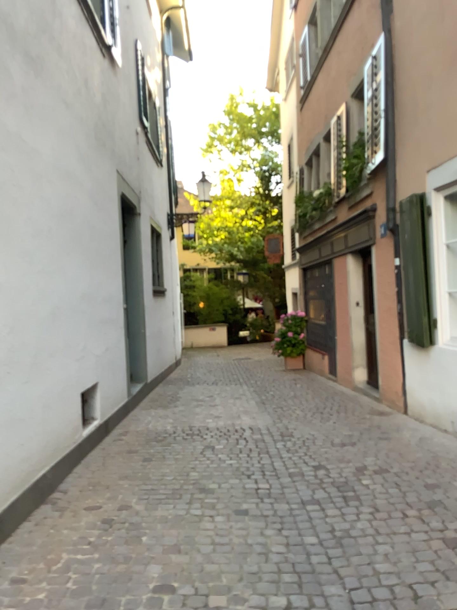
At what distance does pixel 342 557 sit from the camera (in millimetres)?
2580

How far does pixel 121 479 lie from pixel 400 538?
2.00 meters

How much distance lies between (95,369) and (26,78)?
8.68ft

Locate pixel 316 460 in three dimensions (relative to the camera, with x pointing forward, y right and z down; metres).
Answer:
(4.20, 0.74, 1.35)

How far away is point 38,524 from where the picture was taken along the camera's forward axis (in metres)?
2.99

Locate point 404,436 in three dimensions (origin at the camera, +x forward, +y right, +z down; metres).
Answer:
(4.79, 1.69, 1.31)

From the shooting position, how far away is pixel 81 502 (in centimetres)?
333

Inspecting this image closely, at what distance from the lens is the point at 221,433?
4988 millimetres

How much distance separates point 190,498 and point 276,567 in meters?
1.03

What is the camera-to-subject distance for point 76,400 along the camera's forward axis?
4312 millimetres

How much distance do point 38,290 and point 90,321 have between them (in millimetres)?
1343

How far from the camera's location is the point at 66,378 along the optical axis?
406 centimetres

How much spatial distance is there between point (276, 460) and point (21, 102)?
331cm

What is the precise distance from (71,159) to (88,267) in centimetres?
100

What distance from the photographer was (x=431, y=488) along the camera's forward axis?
133 inches

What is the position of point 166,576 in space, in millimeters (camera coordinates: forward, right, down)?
(2355, -285, 1303)

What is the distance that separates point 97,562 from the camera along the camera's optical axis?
2527mm

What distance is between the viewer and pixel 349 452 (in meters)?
4.33
